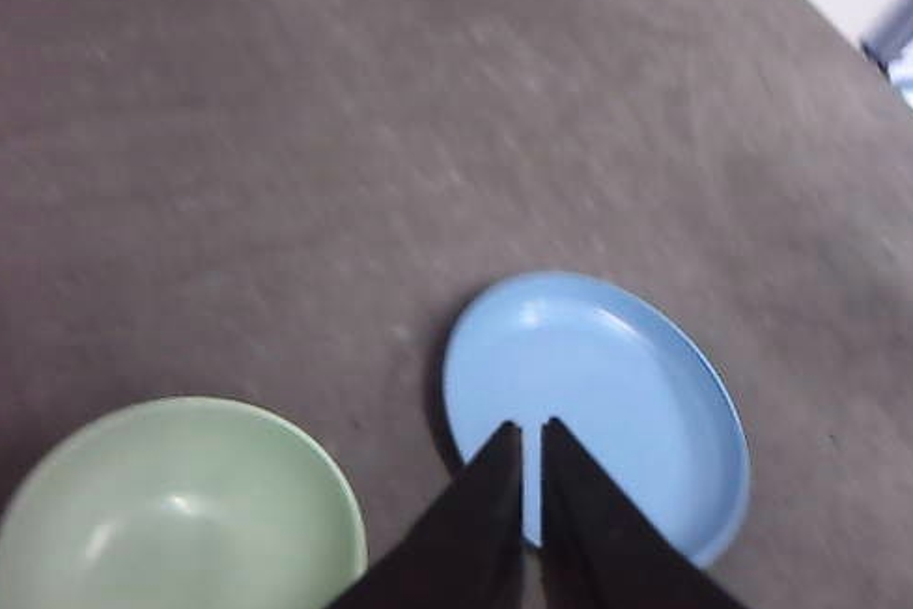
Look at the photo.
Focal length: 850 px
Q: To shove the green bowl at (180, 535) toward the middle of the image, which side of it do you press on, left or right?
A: left
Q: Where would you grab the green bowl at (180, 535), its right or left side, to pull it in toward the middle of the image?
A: right
